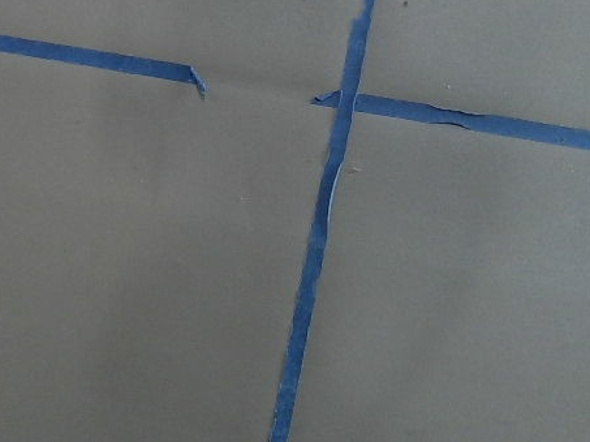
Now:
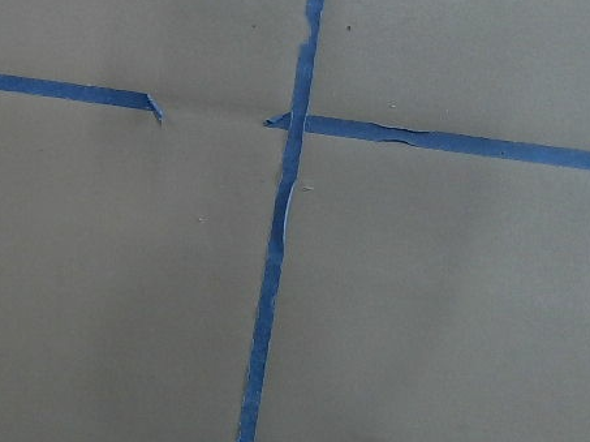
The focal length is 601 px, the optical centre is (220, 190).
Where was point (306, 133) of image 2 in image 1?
[356, 112]
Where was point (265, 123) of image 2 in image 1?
[312, 100]
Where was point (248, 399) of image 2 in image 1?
[284, 385]
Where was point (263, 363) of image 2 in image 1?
[302, 348]
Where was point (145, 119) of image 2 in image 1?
[187, 92]
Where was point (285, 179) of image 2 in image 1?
[332, 159]
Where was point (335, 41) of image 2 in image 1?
[390, 16]
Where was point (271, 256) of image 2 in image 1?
[314, 238]
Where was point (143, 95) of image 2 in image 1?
[186, 67]
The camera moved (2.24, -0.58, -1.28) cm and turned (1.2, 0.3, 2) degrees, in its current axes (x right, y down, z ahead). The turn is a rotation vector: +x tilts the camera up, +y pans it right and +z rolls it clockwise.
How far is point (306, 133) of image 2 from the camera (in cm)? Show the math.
Match in image 1: (356, 112)
Lens distortion: small
With the camera's turn undone = (356, 112) rotated by (-1.2, -0.3, -2) degrees = (350, 120)
Parallax in x = 350 - 306 = 44 px
Pixels from centre = 350 - 220 = 130 px
Depth = (focal length * move right - pixels from centre * move ahead) / parallax = (601 * 2.24 - 130 * (-1.28)) / 44 = (1346.24 - (-166.4)) / 44 = 1512.64 / 44 = 34.4 cm
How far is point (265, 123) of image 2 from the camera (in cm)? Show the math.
Match in image 1: (312, 100)
Lens distortion: small
With the camera's turn undone = (312, 100) rotated by (-1.2, -0.3, -2) degrees = (306, 110)
Parallax in x = 306 - 265 = 41 px
Pixels from centre = 306 - 220 = 86 px
Depth = (focal length * move right - pixels from centre * move ahead) / parallax = (601 * 2.24 - 86 * (-1.28)) / 41 = (1346.24 - (-110.08)) / 41 = 1456.32 / 41 = 35.5 cm
